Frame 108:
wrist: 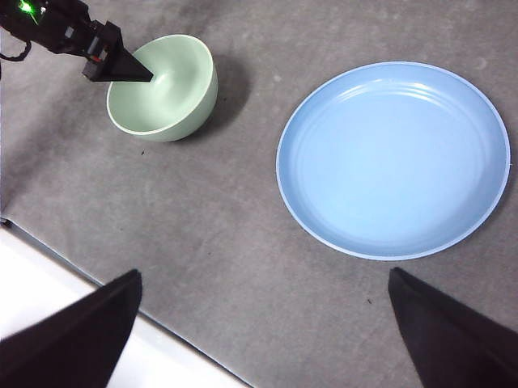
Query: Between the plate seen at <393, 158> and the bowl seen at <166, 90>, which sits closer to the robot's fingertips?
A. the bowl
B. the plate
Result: B
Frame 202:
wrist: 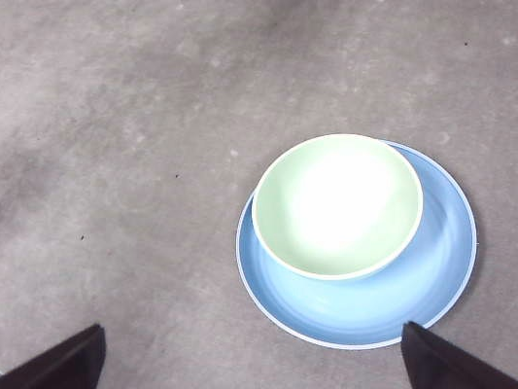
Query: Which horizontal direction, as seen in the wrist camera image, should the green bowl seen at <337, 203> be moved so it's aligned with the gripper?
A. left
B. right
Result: A
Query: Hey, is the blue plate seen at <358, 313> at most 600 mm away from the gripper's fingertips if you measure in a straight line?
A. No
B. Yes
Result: B
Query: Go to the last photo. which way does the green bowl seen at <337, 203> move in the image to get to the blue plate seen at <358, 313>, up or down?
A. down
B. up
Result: A
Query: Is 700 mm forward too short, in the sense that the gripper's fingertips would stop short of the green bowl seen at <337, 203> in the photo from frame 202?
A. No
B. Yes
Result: A
